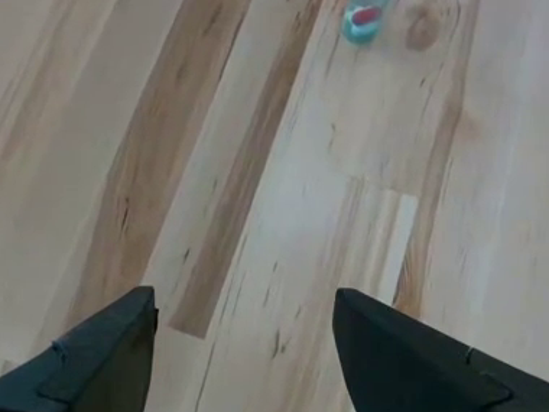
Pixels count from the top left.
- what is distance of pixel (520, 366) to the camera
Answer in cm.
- Roughly 24.6 cm
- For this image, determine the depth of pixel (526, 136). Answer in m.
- Roughly 0.286 m
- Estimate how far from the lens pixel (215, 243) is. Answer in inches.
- Roughly 10.1 in
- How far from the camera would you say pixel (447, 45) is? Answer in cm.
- Roughly 30.4 cm
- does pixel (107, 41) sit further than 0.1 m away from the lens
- Yes
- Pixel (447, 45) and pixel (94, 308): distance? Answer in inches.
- Roughly 10.2 in
